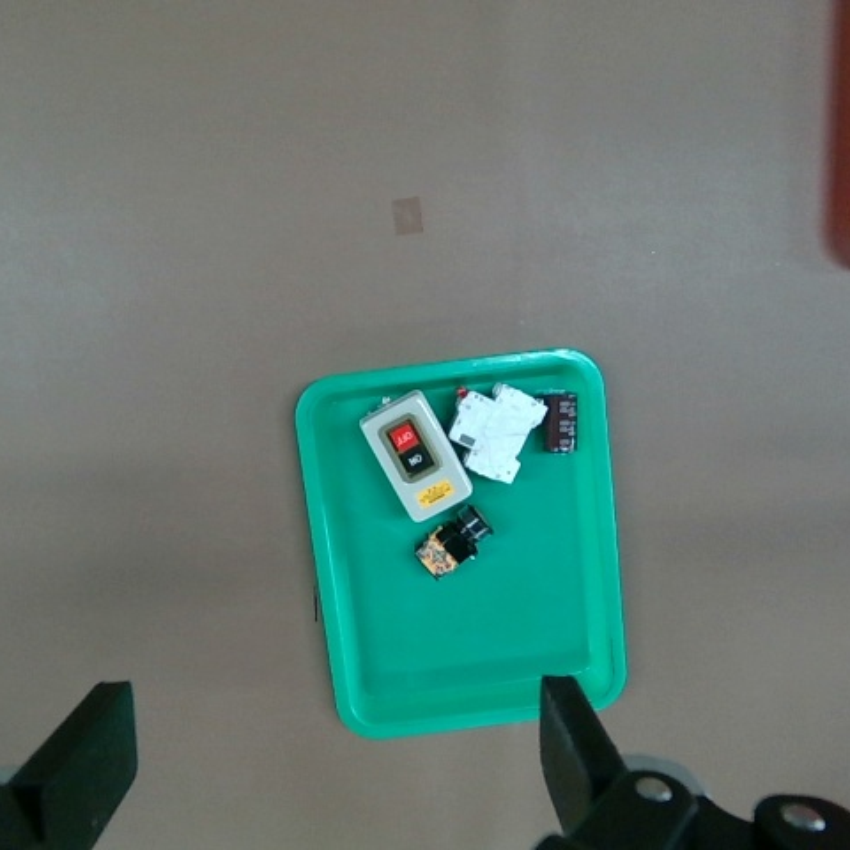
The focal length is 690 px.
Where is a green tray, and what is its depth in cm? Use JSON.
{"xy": [432, 654], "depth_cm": 63.9}
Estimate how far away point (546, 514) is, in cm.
62.1
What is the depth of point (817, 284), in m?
0.596
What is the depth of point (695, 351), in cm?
60.3
